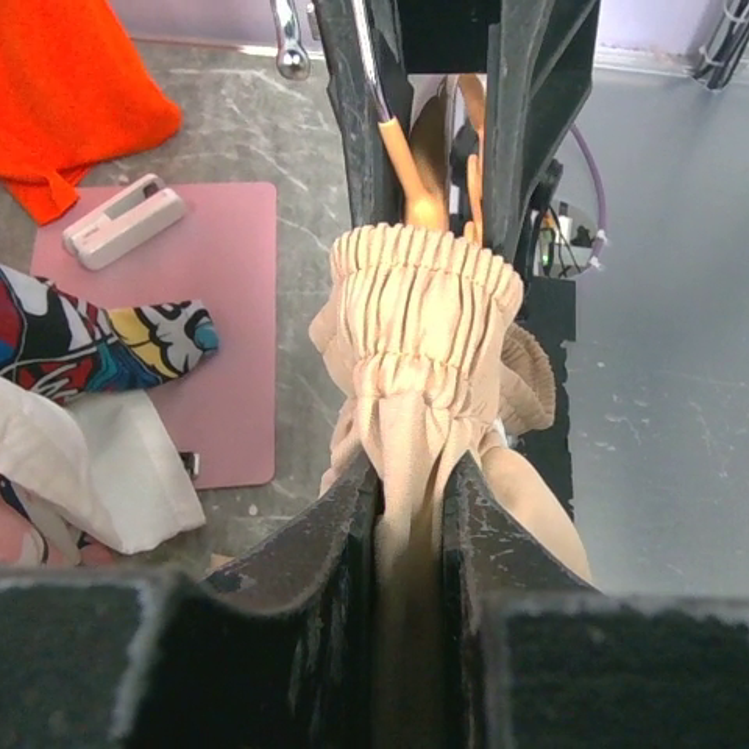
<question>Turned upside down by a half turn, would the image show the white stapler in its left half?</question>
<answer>No.</answer>
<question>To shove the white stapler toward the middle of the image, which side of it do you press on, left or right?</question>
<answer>Left.</answer>
